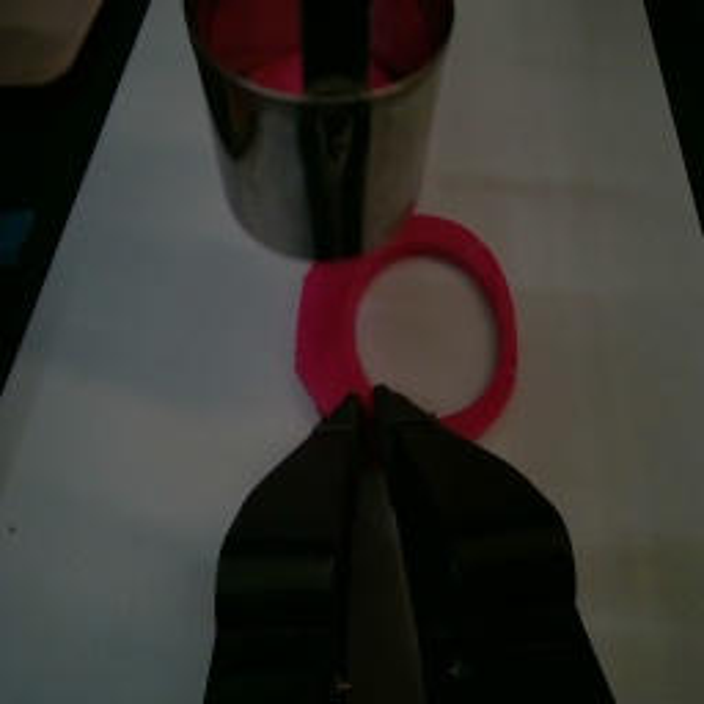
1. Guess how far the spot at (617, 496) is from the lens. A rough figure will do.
0.14 metres
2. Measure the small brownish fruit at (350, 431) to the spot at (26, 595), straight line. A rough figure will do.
small brownish fruit not found
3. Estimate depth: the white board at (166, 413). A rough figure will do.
0.15 metres
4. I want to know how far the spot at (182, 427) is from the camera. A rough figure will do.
0.15 metres
